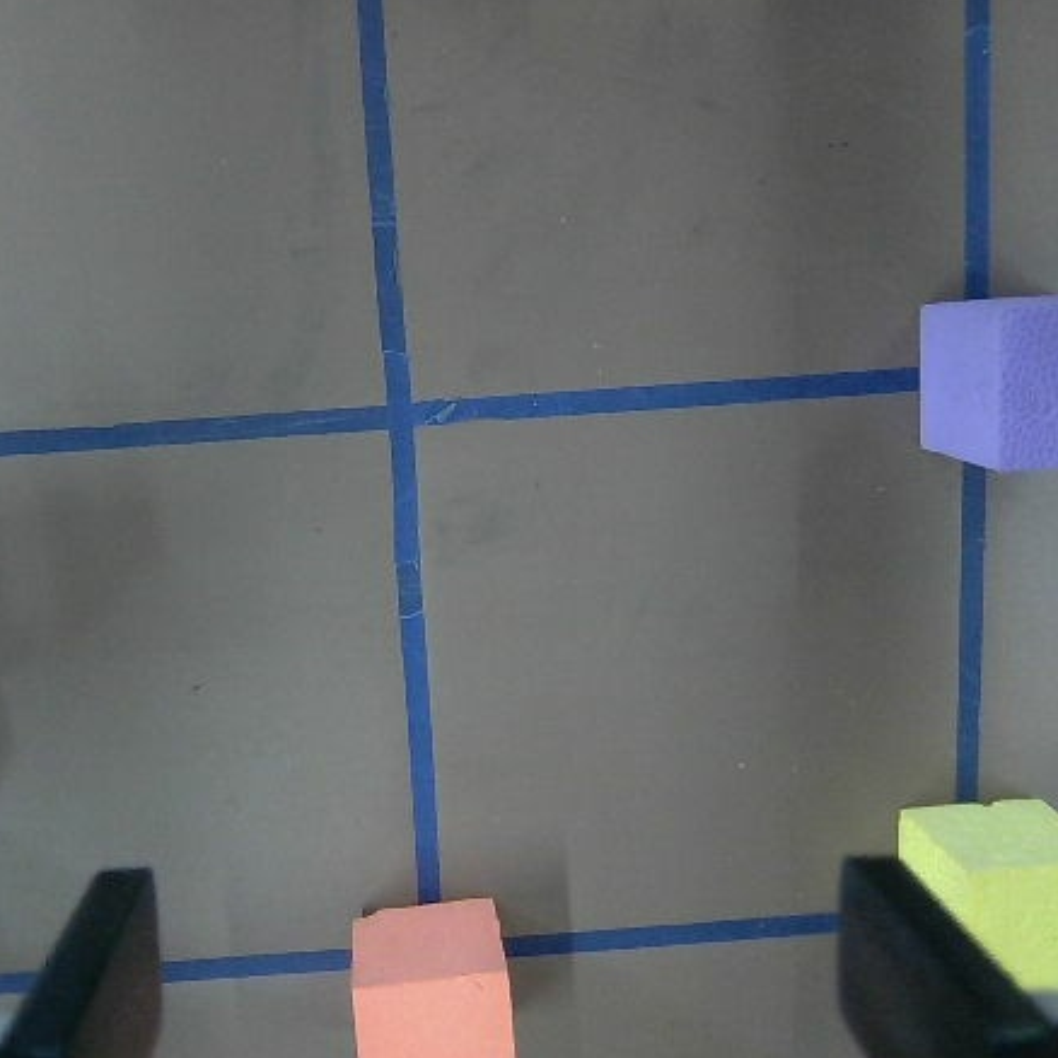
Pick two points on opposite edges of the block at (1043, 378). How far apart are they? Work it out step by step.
Physical span ≈ 6.0 cm
Opposite edges: (1043, 298), (1043, 467)
Span in pixels = 467 − 298 = 169 px
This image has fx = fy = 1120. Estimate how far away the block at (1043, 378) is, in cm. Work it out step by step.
Distance from the camera = focal length × physical span ÷ span in pixels = 1120 × 6.0 ÷ 169 = 39.8 cm
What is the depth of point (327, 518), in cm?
46.6
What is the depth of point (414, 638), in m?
0.475
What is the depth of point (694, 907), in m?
0.499
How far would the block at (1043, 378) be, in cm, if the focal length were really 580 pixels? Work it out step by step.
Distance from the camera = focal length × physical span ÷ span in pixels = 580 × 6.0 ÷ 169 = 20.6 cm
